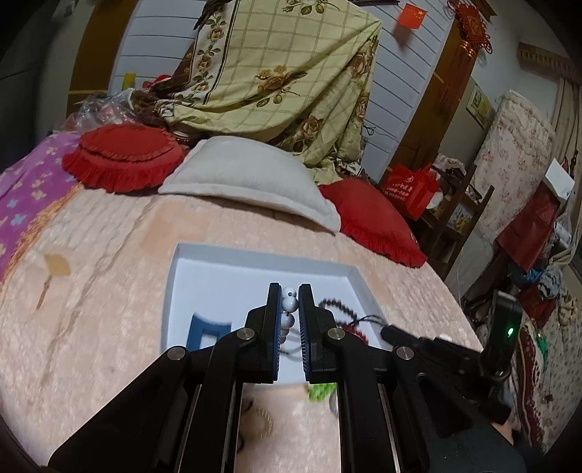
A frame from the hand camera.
Camera distance of the point at x=239, y=70?
A. 457 millimetres
B. 271 millimetres
C. 771 millimetres
Answer:
C. 771 millimetres
what depth is the point at x=151, y=186 at
A. 398 millimetres
B. 690 millimetres
Answer:
A. 398 millimetres
Depth ordering question: the point at x=399, y=191 in front of the point at x=276, y=430 relative to the camera?
A. No
B. Yes
Answer:
A. No
Does the point at x=168, y=365 sit beyond the 30 millimetres mark from the camera?
A. Yes
B. No
Answer:
A. Yes
Looking at this photo, what's the depth of the point at x=331, y=288?
A. 1775 millimetres
B. 847 millimetres
C. 404 millimetres
D. 3722 millimetres
Answer:
C. 404 millimetres
Where along the depth axis is the point at x=188, y=240, counting from the camera?
A. 360 millimetres
B. 718 millimetres
Answer:
A. 360 millimetres
